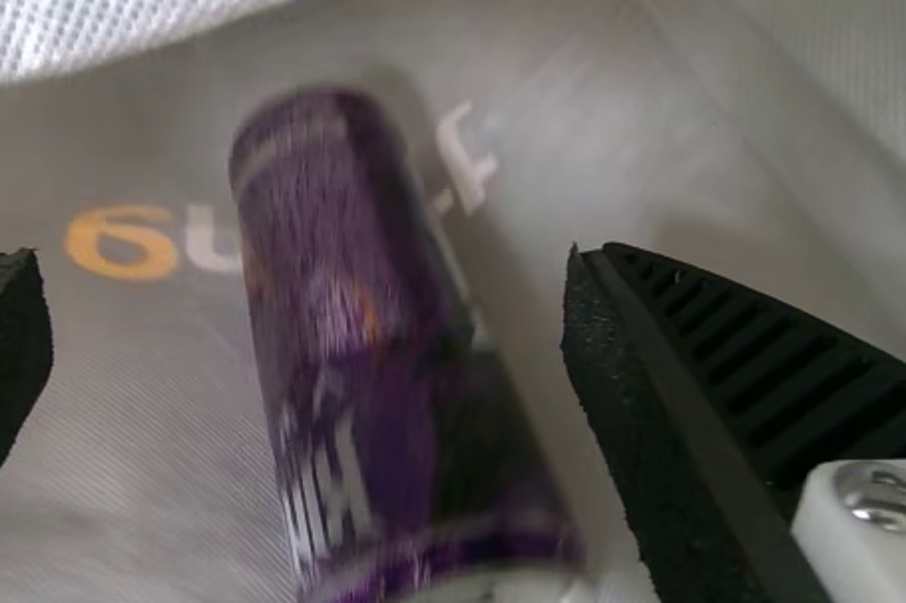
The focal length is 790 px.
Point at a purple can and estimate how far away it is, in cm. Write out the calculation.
Location: (371, 361)
Edges: (265, 409), (507, 369)
Apparent size = sqrt((507 - 265)**2 + (409 - 369)**2) = 245 px
Real size ~ 5.2 cm
Depth = focal length * real size / apparent size = 790 * 5.2 / 245 = 16.8 cm
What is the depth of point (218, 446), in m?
0.196
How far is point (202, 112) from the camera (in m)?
0.312
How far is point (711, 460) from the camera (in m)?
0.072
